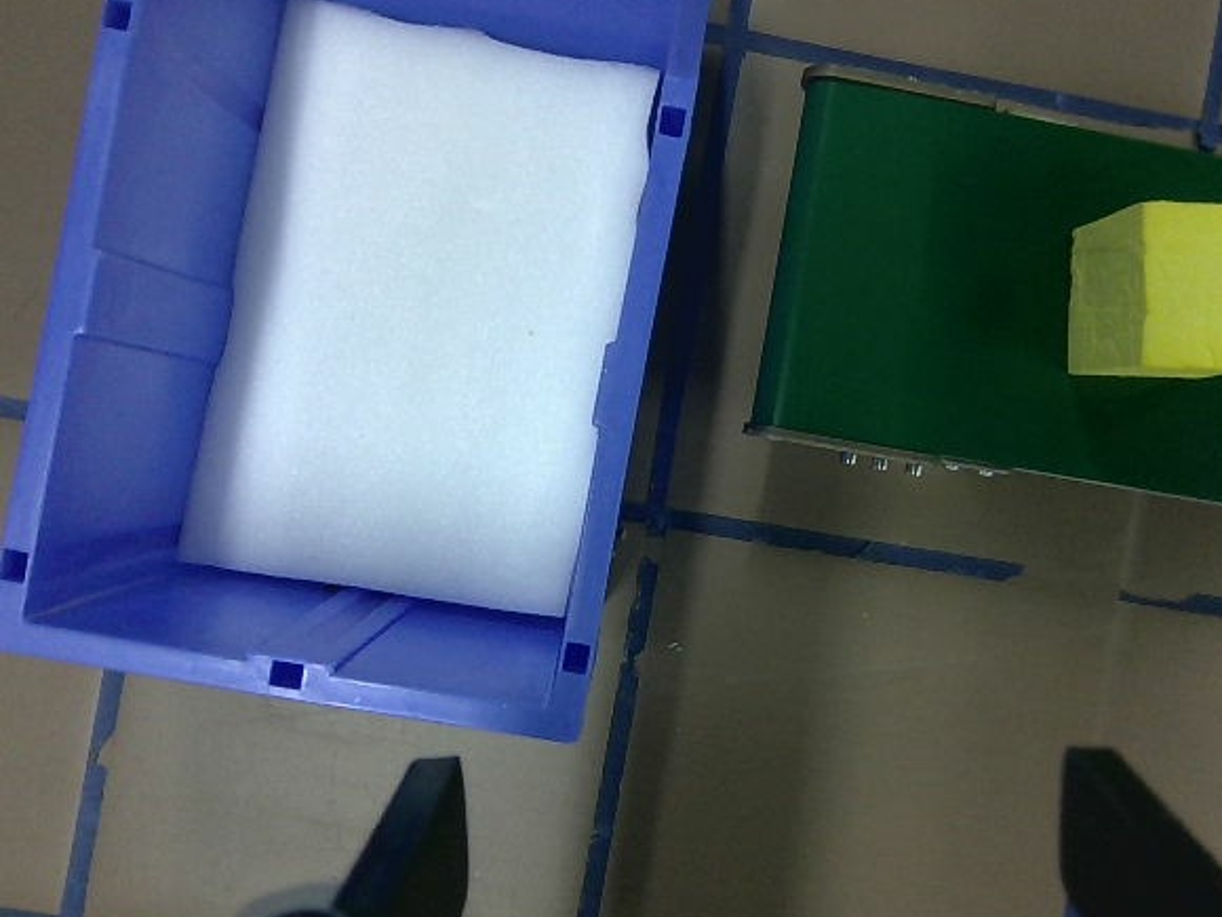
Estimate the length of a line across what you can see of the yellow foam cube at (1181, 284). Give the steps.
Real size ≈ 6.1 cm
Edge pixels: (1180, 376), (1183, 203)
Size in pixels = √((1183 - 1180)² + (376 - 203)²) = 173 px
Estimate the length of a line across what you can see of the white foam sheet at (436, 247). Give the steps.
Real size ≈ 25.4 cm
Edge pixels: (370, 586), (479, 34)
Size in pixels = √((479 - 370)² + (586 - 34)²) = 563 px
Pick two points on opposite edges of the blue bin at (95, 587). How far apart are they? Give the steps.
Real size ≈ 20.1 cm
Edge pixels: (62, 248), (645, 352)
Size in pixels = √((645 - 62)² + (352 - 248)²) = 592 px
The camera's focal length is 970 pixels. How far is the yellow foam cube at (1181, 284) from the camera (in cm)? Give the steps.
Depth = focal length × real size / size in pixels = 970 × 6.1 / 173 = 34.2 cm
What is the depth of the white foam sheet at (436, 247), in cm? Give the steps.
Depth = focal length × real size / size in pixels = 970 × 25.4 / 563 = 43.8 cm
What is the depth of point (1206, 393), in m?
0.42
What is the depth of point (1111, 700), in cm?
48.6
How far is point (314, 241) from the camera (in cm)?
43.7
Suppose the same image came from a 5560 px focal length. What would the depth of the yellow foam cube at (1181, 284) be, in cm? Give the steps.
Depth = focal length × real size / size in pixels = 5560 × 6.1 / 173 = 196.0 cm
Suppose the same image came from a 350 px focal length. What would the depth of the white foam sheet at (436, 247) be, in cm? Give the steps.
Depth = focal length × real size / size in pixels = 350 × 25.4 / 563 = 15.8 cm
